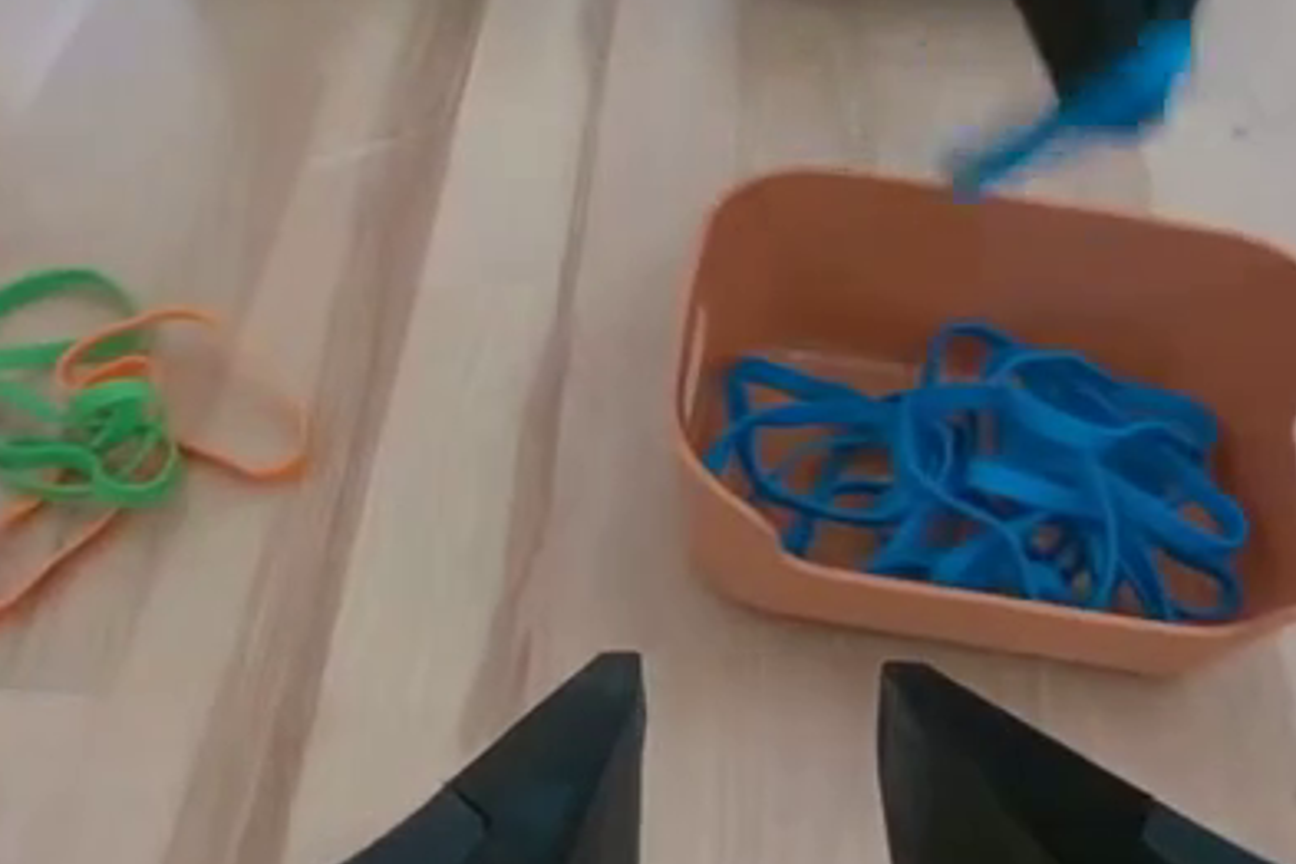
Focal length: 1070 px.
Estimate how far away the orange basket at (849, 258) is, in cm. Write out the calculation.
Physical size: about 11.1 cm
Edge pixels: (1006, 651), (1076, 208)
Apparent size = sqrt((1076 - 1006)^2 + (651 - 208)^2) = 448 px
Depth = focal length * physical size / apparent size = 1070 * 11.1 / 448 = 26.5 cm
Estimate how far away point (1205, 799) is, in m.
0.245
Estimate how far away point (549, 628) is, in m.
0.259
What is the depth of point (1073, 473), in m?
0.246
